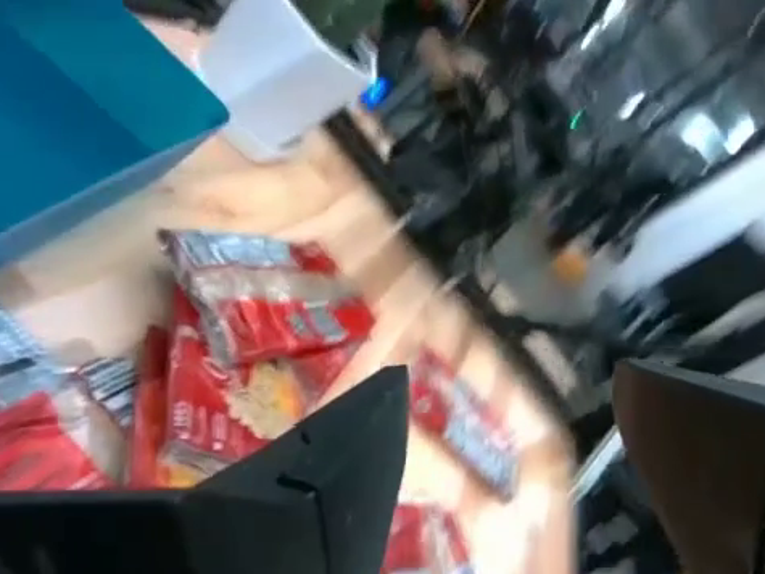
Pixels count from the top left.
- Report the distance the bags at (240, 349) lies ahead of the fingertips along the gripper's heading. I need it in centimeters. Number only.
= 20
- depth of the bin at (53, 112)
I need it in centimeters. Number only.
= 35
- What planar nudge makes the fingers point straight at the bin at (53, 112), in centimeters?
= left: 29, up: 5
- L/R offset to the bags at (240, 349) from the tips, in centimeters?
= left: 15
